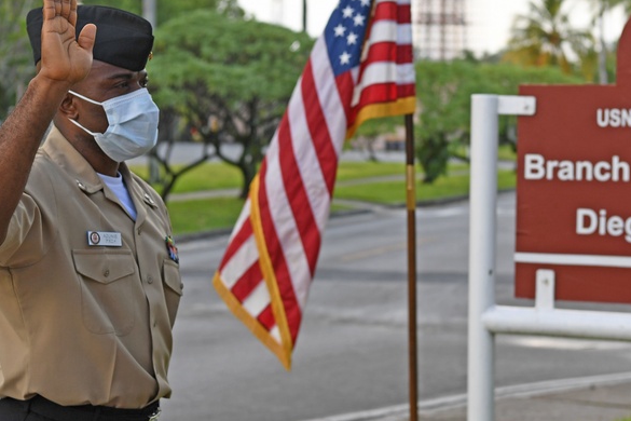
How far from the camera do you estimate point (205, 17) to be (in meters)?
26.0

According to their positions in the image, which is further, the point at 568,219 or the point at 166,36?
the point at 166,36

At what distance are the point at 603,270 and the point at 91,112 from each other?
2.41m

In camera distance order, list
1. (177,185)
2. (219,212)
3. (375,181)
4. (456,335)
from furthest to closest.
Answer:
(375,181)
(177,185)
(219,212)
(456,335)

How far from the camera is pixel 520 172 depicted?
5.01 m

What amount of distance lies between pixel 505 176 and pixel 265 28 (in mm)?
18934

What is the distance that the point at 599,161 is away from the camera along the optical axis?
4.90m

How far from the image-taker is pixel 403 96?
202 inches

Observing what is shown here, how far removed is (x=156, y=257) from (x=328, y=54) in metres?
1.92

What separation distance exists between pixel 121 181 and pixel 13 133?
81 centimetres

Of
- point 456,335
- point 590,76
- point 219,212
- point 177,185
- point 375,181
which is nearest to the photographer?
point 456,335

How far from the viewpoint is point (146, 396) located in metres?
3.27

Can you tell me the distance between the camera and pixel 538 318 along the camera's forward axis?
488 cm

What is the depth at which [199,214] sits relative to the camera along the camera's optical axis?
2392cm

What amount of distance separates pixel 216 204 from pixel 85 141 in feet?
74.2

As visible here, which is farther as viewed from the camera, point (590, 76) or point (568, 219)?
point (590, 76)

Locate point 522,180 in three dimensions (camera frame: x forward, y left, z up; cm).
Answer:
(499, -86, 12)

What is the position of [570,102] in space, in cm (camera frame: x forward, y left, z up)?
(487, -104, 44)

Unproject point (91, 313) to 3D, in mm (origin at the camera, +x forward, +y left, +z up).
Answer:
(3141, 571, -262)

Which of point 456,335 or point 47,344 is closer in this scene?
point 47,344

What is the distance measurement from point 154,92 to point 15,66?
20541 mm

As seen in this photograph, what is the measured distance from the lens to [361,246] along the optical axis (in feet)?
65.7

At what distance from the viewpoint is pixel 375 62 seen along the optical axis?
16.8ft
